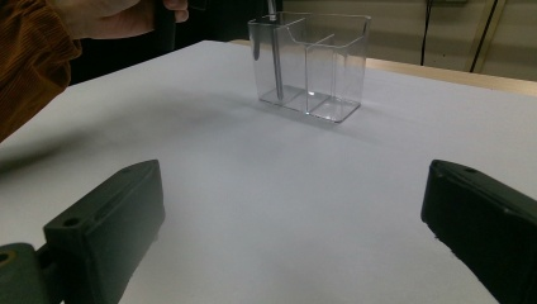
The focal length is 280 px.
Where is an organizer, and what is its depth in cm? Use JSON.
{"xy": [309, 62], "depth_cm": 29.0}
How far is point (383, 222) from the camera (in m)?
0.196
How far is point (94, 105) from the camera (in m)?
0.422
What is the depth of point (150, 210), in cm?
7.9
